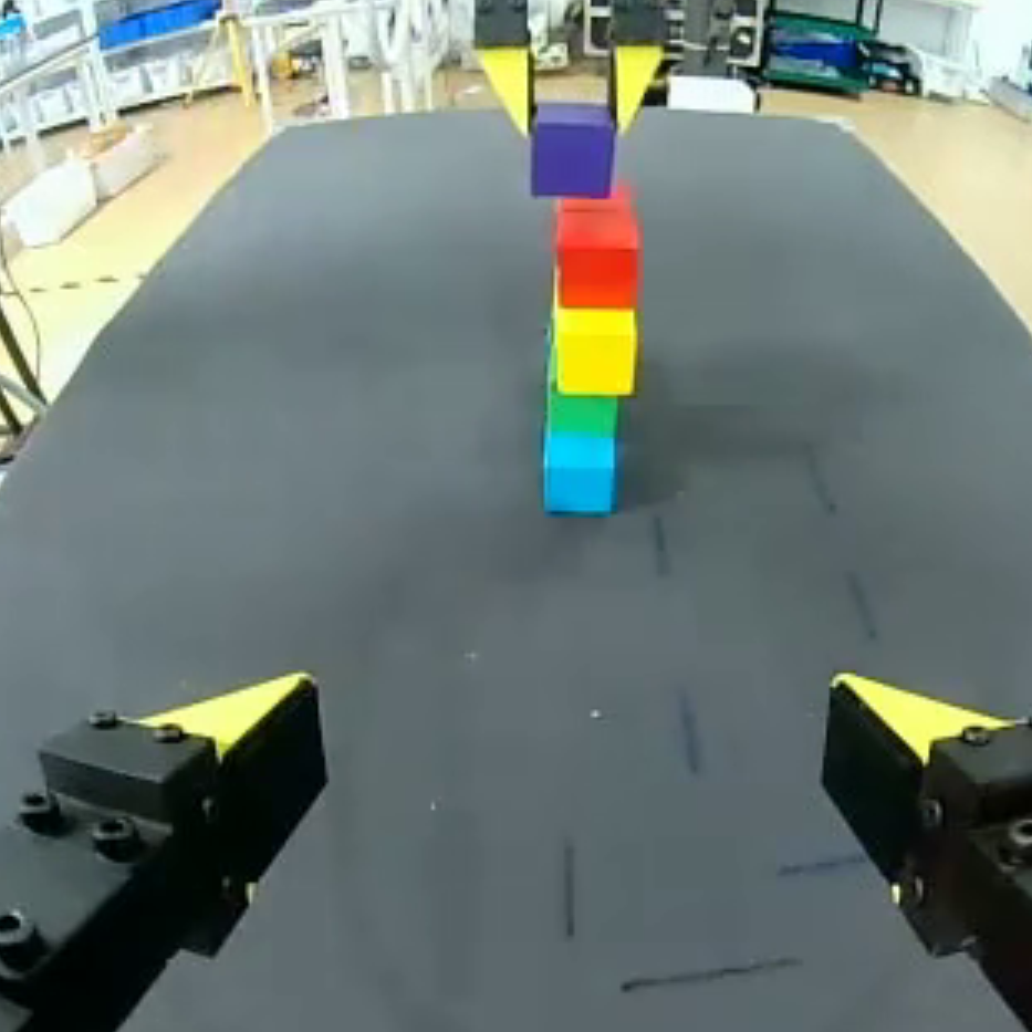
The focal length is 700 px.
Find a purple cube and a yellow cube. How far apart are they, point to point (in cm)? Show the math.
Purple cube: pixel (572, 134), depth ≈ 23.9 cm
Yellow cube: pixel (595, 340), depth ≈ 26.7 cm
Gap across the image ≈ 7.4 cm
Depth gap = 26.7 - 23.9 = 2.8 cm
Distance = √(gap across the image² + depth gap²) = √(7.4² + 2.8²) = 7.9 cm
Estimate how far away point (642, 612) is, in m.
0.277
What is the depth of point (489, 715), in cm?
24.2
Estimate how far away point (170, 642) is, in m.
0.251
